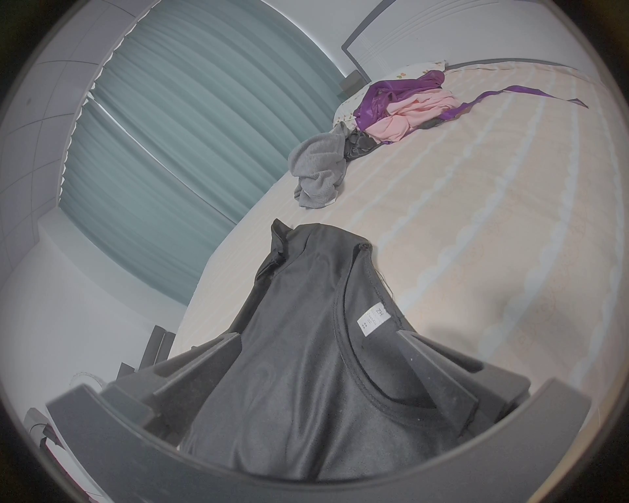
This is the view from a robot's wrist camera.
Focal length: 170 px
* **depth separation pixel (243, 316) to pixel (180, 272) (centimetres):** 148.1
